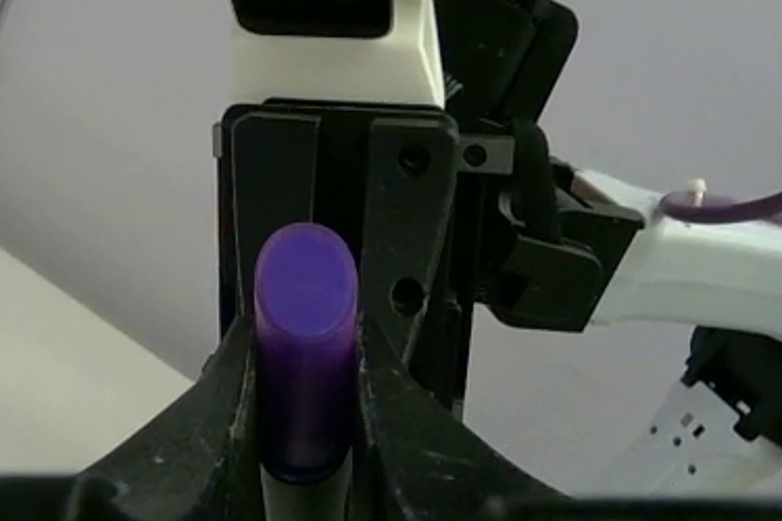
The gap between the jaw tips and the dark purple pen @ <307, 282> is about 28 mm.
